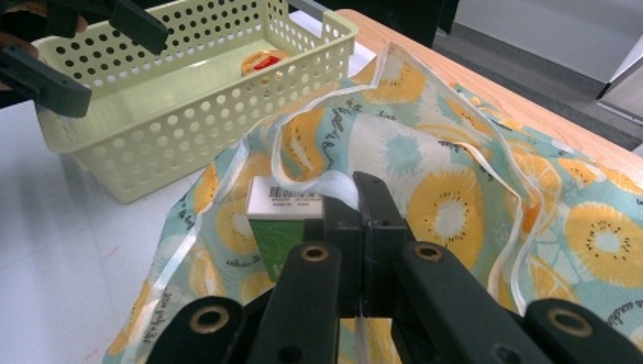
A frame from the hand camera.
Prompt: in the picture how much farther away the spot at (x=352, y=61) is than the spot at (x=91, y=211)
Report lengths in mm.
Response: around 156 mm

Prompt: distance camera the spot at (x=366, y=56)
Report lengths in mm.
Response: around 469 mm

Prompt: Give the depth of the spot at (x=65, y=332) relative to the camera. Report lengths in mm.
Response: around 237 mm

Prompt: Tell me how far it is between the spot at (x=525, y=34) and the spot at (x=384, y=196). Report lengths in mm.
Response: around 1760 mm

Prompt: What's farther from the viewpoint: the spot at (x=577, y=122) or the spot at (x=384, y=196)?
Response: the spot at (x=577, y=122)

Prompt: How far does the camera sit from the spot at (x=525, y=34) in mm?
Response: around 1460 mm

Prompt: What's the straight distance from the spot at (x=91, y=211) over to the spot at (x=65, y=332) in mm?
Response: around 110 mm

